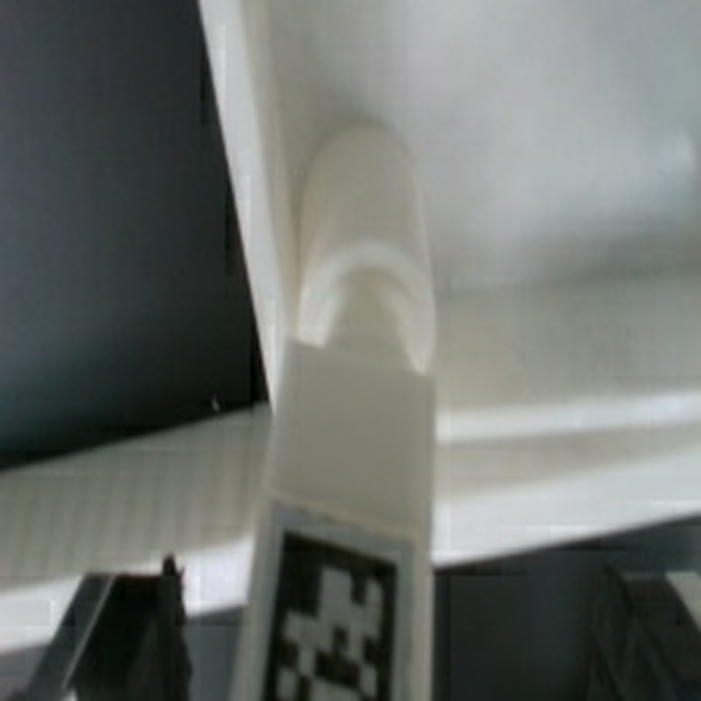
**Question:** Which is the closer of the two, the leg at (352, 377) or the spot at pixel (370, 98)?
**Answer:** The leg at (352, 377)

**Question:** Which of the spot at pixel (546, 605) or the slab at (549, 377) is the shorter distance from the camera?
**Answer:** The slab at (549, 377)

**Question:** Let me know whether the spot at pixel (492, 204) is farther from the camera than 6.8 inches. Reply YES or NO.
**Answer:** NO

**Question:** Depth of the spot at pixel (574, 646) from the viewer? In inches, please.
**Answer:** About 10.4 inches

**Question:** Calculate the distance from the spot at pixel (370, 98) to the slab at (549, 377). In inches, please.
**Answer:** About 2.6 inches

